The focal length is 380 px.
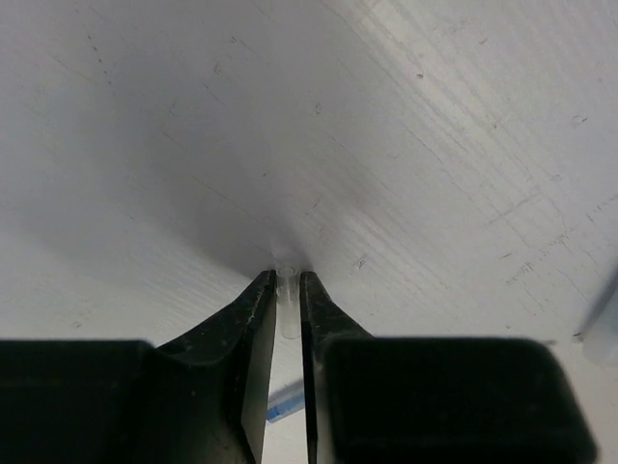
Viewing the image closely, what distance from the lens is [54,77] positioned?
10.6cm

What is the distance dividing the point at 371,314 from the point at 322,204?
59 millimetres

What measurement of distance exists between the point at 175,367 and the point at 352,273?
110 millimetres

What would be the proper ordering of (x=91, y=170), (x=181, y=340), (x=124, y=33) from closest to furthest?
(x=181, y=340) → (x=124, y=33) → (x=91, y=170)

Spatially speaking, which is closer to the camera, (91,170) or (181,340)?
(181,340)

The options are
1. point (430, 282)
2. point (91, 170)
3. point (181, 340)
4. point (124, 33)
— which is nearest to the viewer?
point (181, 340)

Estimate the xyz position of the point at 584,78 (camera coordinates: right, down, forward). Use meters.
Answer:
(0.081, -0.045, 0.107)

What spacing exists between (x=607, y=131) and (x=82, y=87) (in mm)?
158

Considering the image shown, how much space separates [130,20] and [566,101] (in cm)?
12.4

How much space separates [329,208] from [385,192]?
2.0 centimetres

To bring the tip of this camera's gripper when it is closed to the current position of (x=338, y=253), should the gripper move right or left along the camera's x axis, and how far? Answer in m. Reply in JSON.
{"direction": "right", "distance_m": 0.019}

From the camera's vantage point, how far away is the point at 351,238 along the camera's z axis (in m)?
0.138

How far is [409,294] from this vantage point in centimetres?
15.5

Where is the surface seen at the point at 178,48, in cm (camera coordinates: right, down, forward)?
(-3.3, -5.0, 10.2)

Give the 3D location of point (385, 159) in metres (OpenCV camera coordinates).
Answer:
(0.027, -0.024, 0.120)

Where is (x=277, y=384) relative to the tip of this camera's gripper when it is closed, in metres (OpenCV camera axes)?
(-0.007, 0.057, 0.039)

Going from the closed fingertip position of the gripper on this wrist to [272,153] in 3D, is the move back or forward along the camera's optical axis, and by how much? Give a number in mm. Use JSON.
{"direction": "back", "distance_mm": 30}

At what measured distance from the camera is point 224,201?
129 millimetres

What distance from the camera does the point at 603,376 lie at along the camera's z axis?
189 millimetres

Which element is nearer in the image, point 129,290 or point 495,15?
point 495,15

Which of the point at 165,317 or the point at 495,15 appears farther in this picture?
the point at 165,317

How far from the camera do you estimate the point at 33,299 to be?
0.155 m

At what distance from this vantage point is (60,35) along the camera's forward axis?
9.9 centimetres

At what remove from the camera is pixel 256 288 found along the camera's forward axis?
11.8cm

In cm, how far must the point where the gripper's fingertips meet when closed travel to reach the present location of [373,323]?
4.4

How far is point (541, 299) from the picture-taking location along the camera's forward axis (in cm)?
15.7
